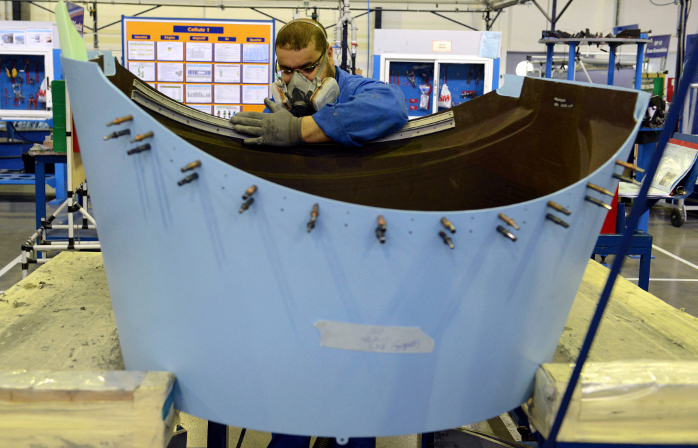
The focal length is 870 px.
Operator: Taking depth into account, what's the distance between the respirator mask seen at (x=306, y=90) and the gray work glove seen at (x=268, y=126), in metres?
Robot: About 0.17 metres
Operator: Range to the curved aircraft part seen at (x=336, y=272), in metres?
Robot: About 1.79 metres
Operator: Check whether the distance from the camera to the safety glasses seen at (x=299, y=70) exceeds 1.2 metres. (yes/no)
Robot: Yes
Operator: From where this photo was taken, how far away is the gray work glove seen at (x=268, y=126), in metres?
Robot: About 2.47 metres
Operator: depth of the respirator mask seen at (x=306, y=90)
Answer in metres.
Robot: About 2.55 metres
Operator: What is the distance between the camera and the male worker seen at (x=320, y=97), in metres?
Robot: About 2.56 metres
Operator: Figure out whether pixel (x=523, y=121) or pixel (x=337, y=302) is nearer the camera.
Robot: Pixel (x=337, y=302)
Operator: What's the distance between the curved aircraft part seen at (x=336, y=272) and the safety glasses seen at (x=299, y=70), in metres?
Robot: About 0.93 metres
